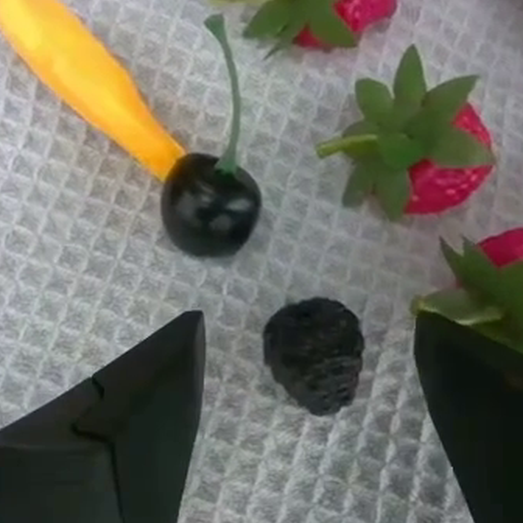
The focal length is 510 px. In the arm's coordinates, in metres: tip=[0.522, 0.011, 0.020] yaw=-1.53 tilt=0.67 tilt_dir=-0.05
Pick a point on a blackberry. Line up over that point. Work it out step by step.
Blackberry: pixel (313, 354)
Going straight down, the gripper lands at: (322, 335)
Gap right in the picture ≈ -0.002 m
Gap up in the picture ≈ -0.004 m
Picture right, in the arm's axes = (cos(yaw), sin(yaw)) = (cos(-1.53), sin(-1.53)) = (0.041, -0.999)
Picture up, in the arm's axes = (-sin(yaw), cos(yaw)) = (0.999, 0.041)
Move = gap right × picture right + gap up × picture up = -0.002 × (0.041, -0.999) + (-0.004) × (0.999, 0.041) = (-0.004, 0.002) m
Goal = tip + move = (0.522, 0.011) + (-0.004, 0.002) = (0.518, 0.013) m
Distance to move = √((-0.004)² + 0.002²) = 0.004 m
Already lined up (within 0.02 m)? 0.004 < 0.02, so yes
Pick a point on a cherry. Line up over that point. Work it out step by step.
Cherry: pixel (210, 206)
Going straight down, the gripper lands at: (322, 335)
Gap right in the picture ≈ -0.026 m
Gap up in the picture ≈ 0.029 m
Picture right, in the arm's axes = (cos(yaw), sin(yaw)) = (cos(-1.53), sin(-1.53)) = (0.041, -0.999)
Picture up, in the arm's axes = (-sin(yaw), cos(yaw)) = (0.999, 0.041)
Move = gap right × picture right + gap up × picture up = -0.026 × (0.041, -0.999) + 0.029 × (0.999, 0.041) = (0.028, 0.027) m
Goal = tip + move = (0.522, 0.011) + (0.028, 0.027) = (0.550, 0.038) m
Distance to move = √(0.028² + 0.027²) = 0.039 m
Already lined up (within 0.02 m)? 0.039 ≥ 0.02, so no
